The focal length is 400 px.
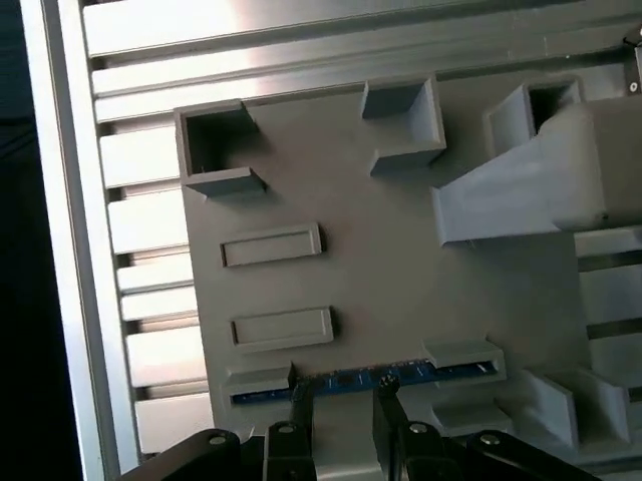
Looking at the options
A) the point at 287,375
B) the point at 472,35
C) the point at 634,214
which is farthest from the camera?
the point at 472,35

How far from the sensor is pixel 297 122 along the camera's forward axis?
0.225 m

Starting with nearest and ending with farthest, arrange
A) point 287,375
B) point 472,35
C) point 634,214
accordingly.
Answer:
point 634,214 → point 287,375 → point 472,35

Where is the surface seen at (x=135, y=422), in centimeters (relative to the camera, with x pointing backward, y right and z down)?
(-23.3, -10.9, 10.5)

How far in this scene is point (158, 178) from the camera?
232 millimetres

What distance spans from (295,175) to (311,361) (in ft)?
0.344

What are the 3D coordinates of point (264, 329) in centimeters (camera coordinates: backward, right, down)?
(-21.5, -3.0, 4.5)

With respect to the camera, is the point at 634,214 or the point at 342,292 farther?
the point at 342,292

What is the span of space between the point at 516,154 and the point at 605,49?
17.0 centimetres

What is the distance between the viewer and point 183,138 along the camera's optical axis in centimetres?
18.8

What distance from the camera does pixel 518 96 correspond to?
7.51 inches

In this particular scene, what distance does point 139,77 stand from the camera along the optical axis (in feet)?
0.769

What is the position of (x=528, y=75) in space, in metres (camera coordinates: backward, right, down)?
(-0.225, 0.119, -0.098)

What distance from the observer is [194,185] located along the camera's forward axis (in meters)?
0.191

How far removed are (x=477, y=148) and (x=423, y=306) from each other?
94 millimetres

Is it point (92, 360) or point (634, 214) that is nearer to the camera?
point (634, 214)

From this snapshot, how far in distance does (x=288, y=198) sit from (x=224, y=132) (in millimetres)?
50

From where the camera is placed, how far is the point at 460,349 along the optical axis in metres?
0.210

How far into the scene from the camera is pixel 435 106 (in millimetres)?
186

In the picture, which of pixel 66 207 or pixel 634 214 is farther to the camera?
pixel 66 207

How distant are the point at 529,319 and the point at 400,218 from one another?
0.092m

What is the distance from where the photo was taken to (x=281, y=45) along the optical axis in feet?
0.760

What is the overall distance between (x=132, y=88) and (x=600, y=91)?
27.5 cm
